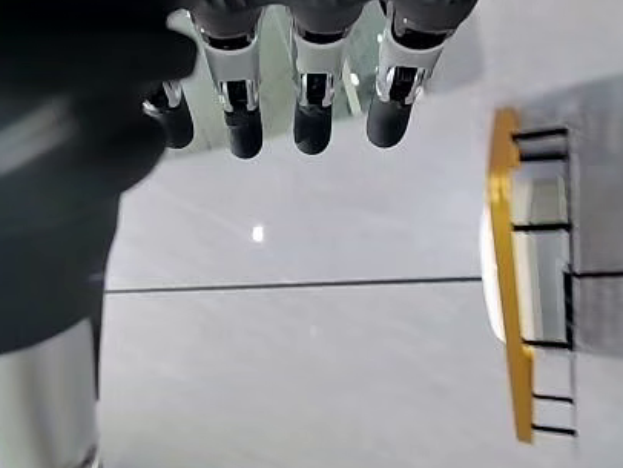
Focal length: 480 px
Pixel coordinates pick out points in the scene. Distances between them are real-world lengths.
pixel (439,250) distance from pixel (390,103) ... 44.8 centimetres.
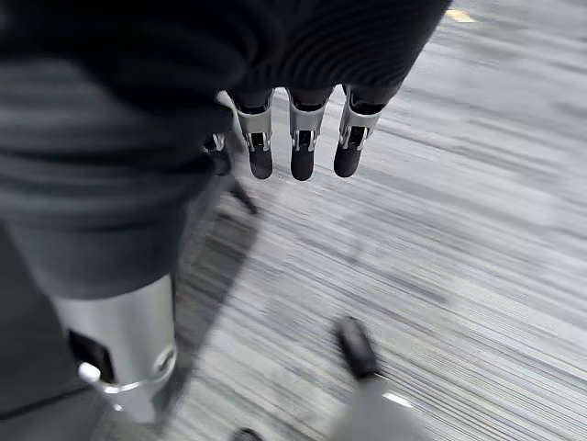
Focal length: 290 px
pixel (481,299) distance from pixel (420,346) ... 15.1 centimetres.
